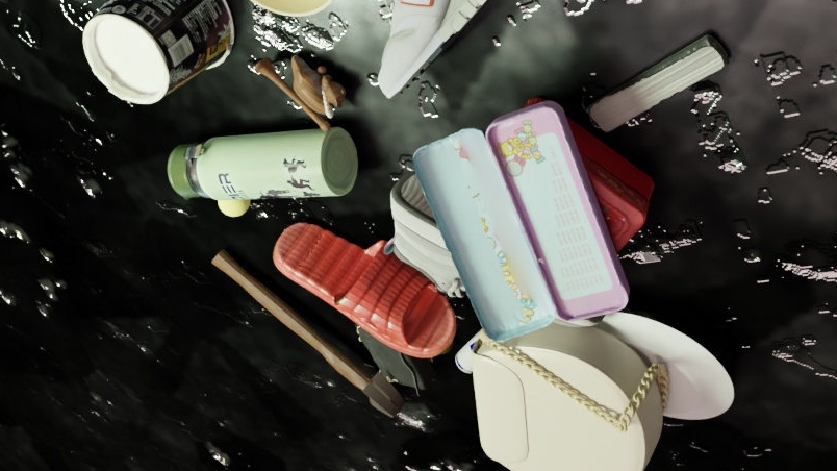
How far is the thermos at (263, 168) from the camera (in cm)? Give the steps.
Edge pixels: (167, 169), (358, 160)
Real size parallel to the image plane ≈ 22.0 cm
Size in pixels = √((358 - 167)² + (169 - 160)²) = 191 px
Focal length ≈ 960 px
Depth = focal length · real size / size in pixels = 960 · 22.0 / 191 = 110.6 cm
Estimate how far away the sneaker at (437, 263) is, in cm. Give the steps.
Edge pixels: (396, 179), (587, 326)
Real size parallel to the image plane ≈ 26.5 cm
Size in pixels = √((587 - 396)² + (326 - 179)²) = 241 px
Depth = focal length · real size / size in pixels = 960 · 26.5 / 241 = 105.6 cm
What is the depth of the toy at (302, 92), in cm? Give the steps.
Edge pixels: (255, 60), (330, 126)
Real size parallel to the image plane ≈ 10.6 cm
Size in pixels = √((330 - 255)² + (126 - 60)²) = 100 px
Depth = focal length · real size / size in pixels = 960 · 10.6 / 100 = 101.8 cm
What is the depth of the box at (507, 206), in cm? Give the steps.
Edge pixels: (509, 113), (586, 320)
Real size parallel to the image plane ≈ 20.8 cm
Size in pixels = √((586 - 509)² + (320 - 113)²) = 221 px
Depth = focal length · real size / size in pixels = 960 · 20.8 / 221 = 90.4 cm
